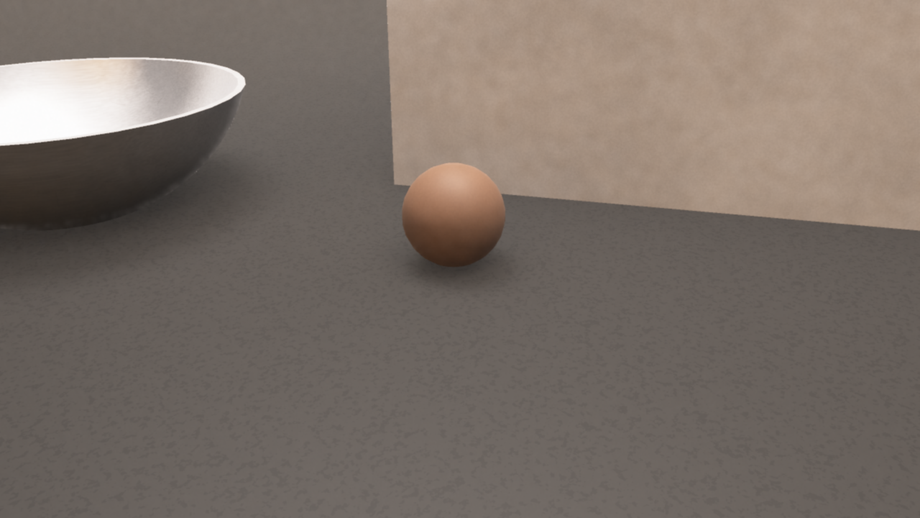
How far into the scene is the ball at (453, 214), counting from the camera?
9.7 in.
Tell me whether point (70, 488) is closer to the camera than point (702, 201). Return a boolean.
True
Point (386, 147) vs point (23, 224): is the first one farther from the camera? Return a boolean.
True
